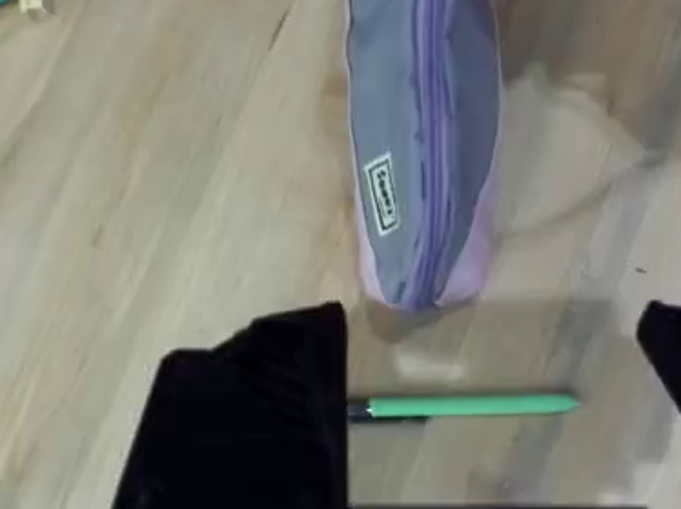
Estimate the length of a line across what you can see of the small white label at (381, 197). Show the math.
Real span ≈ 3.9 cm
Edges: (376, 158), (386, 232)
Span in pixels = sqrt((386 - 376)^2 + (232 - 158)^2) = 75 px
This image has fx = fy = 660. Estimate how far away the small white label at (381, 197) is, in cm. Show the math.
Distance = focal length * real span / span in pixels = 660 * 3.9 / 75 = 34.3 cm
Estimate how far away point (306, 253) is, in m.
0.405
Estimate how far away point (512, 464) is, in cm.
37.0
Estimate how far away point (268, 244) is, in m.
0.410
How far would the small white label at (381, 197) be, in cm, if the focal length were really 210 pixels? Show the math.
Distance = focal length * real span / span in pixels = 210 * 3.9 / 75 = 10.9 cm
